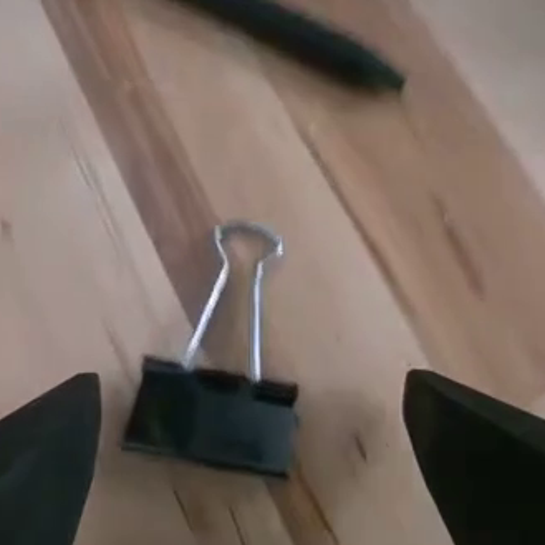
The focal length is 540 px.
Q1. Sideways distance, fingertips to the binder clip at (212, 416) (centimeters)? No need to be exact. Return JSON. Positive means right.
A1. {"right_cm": -1}

